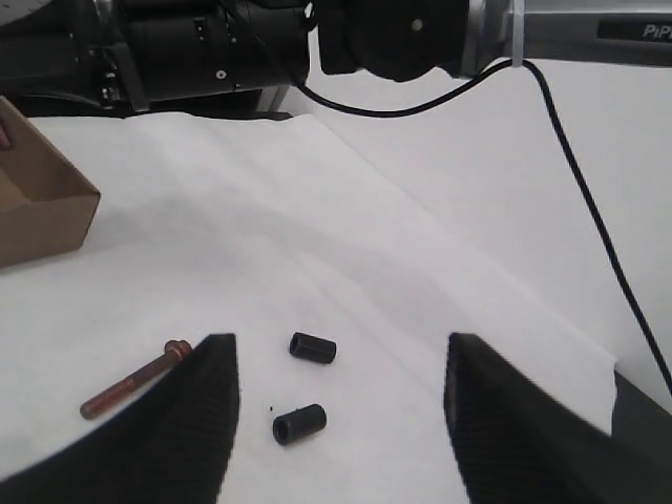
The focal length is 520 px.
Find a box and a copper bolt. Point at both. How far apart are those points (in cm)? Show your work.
Box: pixel (57, 230), depth ~ 34.5 cm
Copper bolt: pixel (175, 351), depth ~ 32.8 cm
Offset in the image plane ~ 11.2 cm
Depth offset = 34.5 - 32.8 = 1.7 cm
Total distance = sqrt(offset in the image plane**2 + depth offset**2) = sqrt(11.2**2 + 1.7**2) = 11.3 cm
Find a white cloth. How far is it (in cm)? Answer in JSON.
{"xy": [255, 230], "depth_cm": 50.8}
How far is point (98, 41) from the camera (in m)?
0.25
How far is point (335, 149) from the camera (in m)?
0.80
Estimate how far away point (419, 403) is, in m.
0.42
